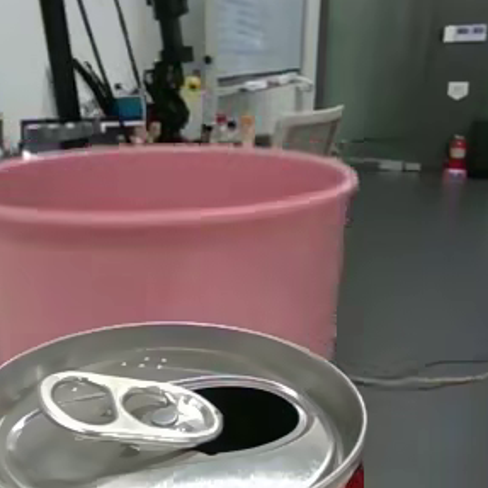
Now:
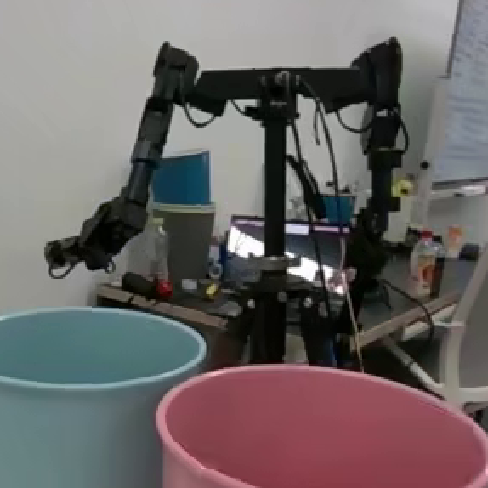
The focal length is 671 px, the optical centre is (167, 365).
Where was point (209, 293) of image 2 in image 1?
hidden
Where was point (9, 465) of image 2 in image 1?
out of view
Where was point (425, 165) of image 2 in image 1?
[208, 60]
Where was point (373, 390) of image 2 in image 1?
[205, 158]
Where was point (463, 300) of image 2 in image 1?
hidden
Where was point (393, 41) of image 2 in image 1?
out of view
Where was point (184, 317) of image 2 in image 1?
out of view
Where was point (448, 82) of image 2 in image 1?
out of view
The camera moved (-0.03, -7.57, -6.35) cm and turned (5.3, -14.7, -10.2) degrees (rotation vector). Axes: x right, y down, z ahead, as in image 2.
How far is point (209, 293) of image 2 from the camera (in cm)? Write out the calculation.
Same point in image 1: hidden, so can't triangulate
Depth by eye ≈ 193.3 cm
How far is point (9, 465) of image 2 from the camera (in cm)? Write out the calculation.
Same point in image 1: out of view, so can't triangulate
Depth by eye ≈ 39.2 cm
